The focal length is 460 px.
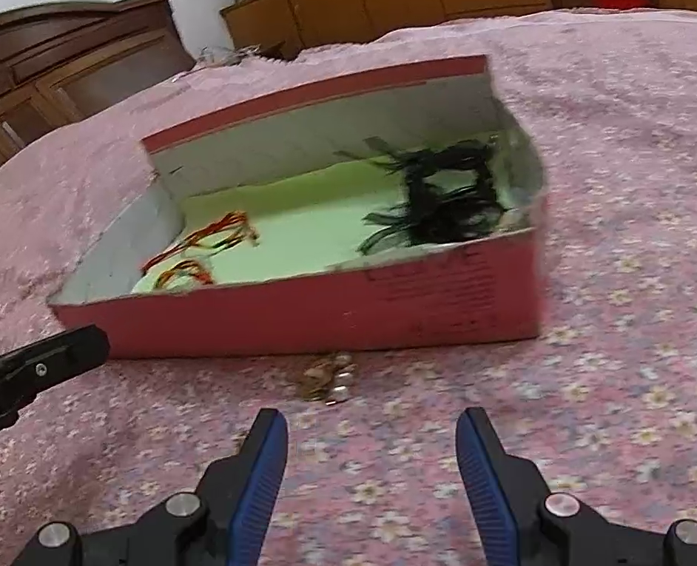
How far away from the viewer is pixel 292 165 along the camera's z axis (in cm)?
32.5

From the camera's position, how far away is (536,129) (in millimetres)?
314

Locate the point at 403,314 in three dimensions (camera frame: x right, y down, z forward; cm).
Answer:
(2.2, 1.2, 17.7)

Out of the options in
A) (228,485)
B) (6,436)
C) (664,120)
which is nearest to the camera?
(228,485)

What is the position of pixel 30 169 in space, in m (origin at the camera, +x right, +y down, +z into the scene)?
(-0.628, -0.231, 0.717)

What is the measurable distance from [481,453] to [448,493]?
5.5 centimetres

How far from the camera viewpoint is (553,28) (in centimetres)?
49.6

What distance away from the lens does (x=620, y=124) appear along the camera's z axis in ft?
0.91

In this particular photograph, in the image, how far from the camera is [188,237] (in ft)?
1.12

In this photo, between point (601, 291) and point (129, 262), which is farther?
point (129, 262)

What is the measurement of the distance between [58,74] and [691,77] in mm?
1589

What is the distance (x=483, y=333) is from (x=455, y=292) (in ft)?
0.08

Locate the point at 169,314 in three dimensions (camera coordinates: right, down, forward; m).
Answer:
(-0.085, 0.014, 0.203)

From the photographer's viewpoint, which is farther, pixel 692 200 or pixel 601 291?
pixel 692 200

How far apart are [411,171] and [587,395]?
0.15 meters

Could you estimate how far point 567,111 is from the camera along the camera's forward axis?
1.039ft

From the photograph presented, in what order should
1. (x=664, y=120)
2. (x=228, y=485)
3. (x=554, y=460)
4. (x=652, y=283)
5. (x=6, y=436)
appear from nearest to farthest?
(x=228, y=485)
(x=554, y=460)
(x=652, y=283)
(x=6, y=436)
(x=664, y=120)

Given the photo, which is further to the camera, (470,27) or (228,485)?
(470,27)

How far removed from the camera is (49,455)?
0.20m

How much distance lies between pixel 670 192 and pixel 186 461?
282 millimetres

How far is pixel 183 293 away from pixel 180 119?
604 millimetres

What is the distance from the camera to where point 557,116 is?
0.32m

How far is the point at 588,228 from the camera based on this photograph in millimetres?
205
